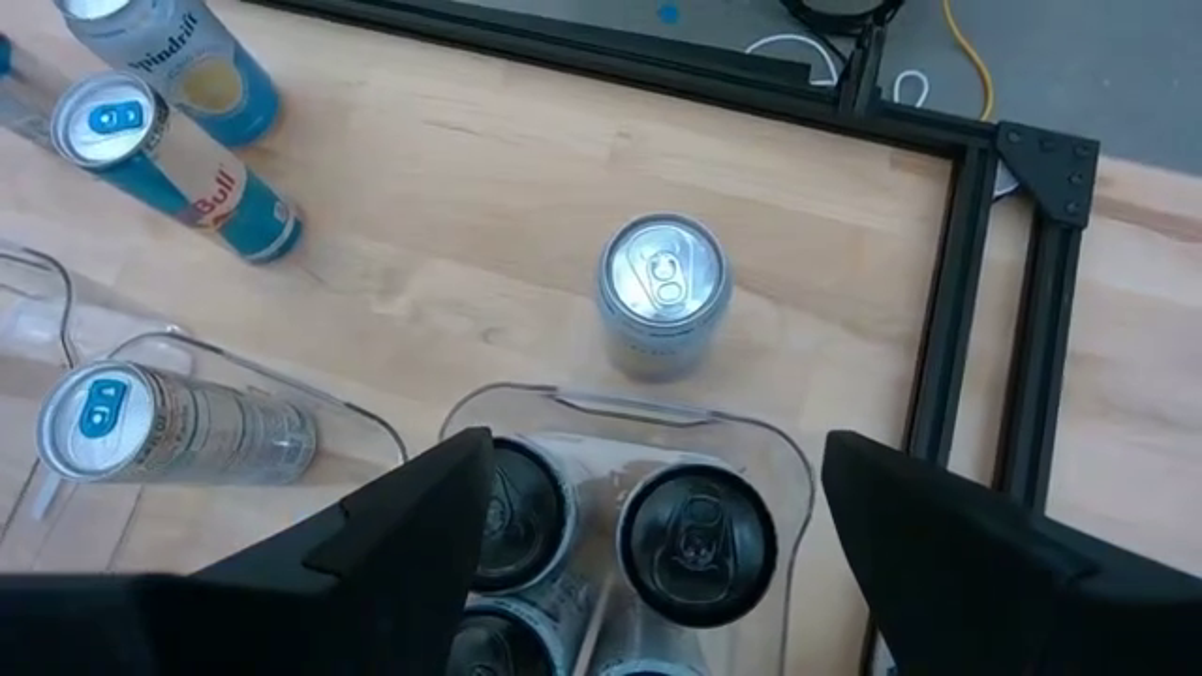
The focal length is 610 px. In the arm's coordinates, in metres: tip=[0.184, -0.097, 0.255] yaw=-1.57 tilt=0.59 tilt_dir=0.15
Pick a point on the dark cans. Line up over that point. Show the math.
Dark cans: pixel (695, 526)
Where the gripper would land: (664, 461)
Offset right in the picture ≈ 0.011 m
Offset up in the picture ≈ -0.023 m
Picture right, in the arm's axes = (cos(yaw), sin(yaw)) = (cos(-1.57), sin(-1.57)) = (0.001, -1.000)
Picture up, in the arm's axes = (-sin(yaw), cos(yaw)) = (1.000, 0.001)
Move = offset right × picture right + offset up × picture up = 0.011 × (0.001, -1.000) + (-0.023) × (1.000, 0.001) = (-0.023, -0.011) m
Target = tip + move = (0.184, -0.097) + (-0.023, -0.011) = (0.161, -0.108) m
Distance to move = √((-0.023)² + (-0.011)²) = 0.025 m
Lined up before the move (within 0.02 m)? 0.025 ≥ 0.02, so no
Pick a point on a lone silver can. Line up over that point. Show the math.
Lone silver can: pixel (662, 291)
Where the gripper would land: (664, 461)
Offset right in the picture ≈ 0.000 m
Offset up in the picture ≈ 0.076 m
Picture right, in the arm's axes = (cos(yaw), sin(yaw)) = (cos(-1.57), sin(-1.57)) = (0.001, -1.000)
Picture up, in the arm's axes = (-sin(yaw), cos(yaw)) = (1.000, 0.001)
Move = offset right × picture right + offset up × picture up = 0.000 × (0.001, -1.000) + 0.076 × (1.000, 0.001) = (0.076, 0.000) m
Target = tip + move = (0.184, -0.097) + (0.076, 0.000) = (0.260, -0.097) m
Distance to move = √(0.076² + 0.000²) = 0.076 m
Lined up before the move (within 0.02 m)? 0.076 ≥ 0.02, so no
